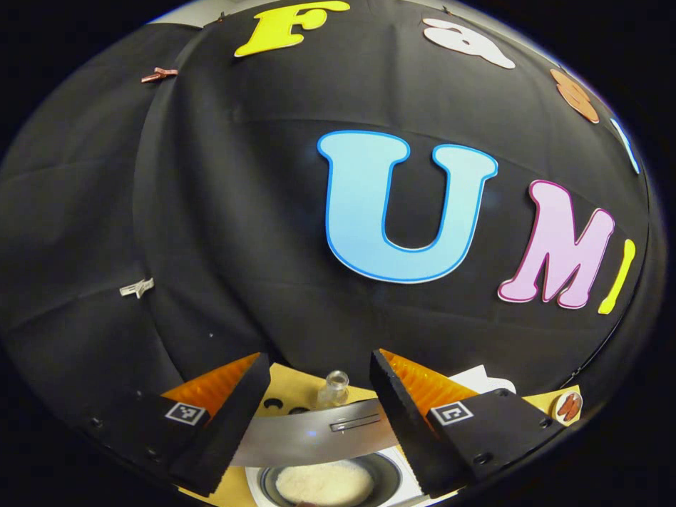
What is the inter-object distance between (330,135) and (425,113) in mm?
183

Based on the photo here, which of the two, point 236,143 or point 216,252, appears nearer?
point 236,143

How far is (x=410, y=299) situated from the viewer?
1.388 ft

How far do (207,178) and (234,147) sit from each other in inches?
3.75

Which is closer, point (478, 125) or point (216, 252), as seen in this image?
point (478, 125)

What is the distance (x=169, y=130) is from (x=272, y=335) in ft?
2.15

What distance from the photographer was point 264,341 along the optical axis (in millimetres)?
539

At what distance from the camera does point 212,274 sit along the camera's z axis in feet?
1.61

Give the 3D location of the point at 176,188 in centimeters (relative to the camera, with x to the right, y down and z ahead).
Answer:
(-38.2, -18.3, 42.6)

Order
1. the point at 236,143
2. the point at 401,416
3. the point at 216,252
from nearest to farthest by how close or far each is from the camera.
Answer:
the point at 401,416, the point at 236,143, the point at 216,252

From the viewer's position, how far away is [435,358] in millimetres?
445

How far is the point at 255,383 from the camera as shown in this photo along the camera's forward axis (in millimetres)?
111

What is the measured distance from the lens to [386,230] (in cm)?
40.0

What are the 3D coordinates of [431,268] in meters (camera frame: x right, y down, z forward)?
(0.172, 0.030, 0.396)

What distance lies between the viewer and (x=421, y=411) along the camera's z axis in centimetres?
7.5

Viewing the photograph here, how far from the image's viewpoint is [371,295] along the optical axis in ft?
1.43

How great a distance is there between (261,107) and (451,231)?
0.47m
